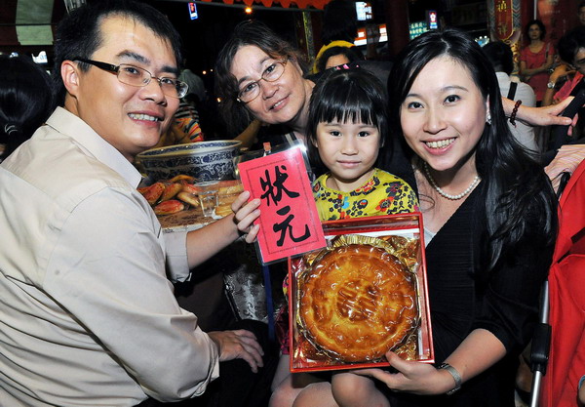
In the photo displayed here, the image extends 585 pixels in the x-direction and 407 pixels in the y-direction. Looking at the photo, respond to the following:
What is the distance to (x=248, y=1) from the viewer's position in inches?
279

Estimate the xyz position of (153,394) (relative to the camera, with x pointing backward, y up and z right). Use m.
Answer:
(-1.52, -0.67, -0.49)

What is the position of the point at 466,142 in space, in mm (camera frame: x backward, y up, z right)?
(-1810, 256, 726)

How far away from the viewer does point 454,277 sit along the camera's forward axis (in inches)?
73.6

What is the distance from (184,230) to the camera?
246 centimetres

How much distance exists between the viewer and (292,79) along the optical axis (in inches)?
99.7

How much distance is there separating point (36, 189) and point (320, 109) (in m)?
1.32

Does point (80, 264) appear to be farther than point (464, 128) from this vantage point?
No

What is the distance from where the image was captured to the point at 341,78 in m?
2.17

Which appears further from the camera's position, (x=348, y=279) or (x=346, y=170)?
(x=346, y=170)

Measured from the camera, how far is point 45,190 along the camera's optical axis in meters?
1.33

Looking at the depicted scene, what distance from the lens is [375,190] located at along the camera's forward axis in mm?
2121

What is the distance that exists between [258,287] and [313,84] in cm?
138

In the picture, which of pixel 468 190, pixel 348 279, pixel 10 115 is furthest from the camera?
pixel 10 115

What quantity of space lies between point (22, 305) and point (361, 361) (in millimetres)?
1153

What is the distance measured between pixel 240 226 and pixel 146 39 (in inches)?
32.0

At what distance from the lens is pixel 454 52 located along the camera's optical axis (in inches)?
70.2

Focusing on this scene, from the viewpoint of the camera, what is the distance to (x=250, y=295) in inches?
116

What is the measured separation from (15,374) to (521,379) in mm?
2760

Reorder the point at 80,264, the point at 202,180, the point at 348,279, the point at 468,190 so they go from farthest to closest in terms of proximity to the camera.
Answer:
the point at 202,180 → the point at 468,190 → the point at 348,279 → the point at 80,264

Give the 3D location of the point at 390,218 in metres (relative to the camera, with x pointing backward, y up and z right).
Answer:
(-1.65, -0.06, 0.37)

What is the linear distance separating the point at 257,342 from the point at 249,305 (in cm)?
77

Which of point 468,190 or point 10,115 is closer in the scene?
point 468,190
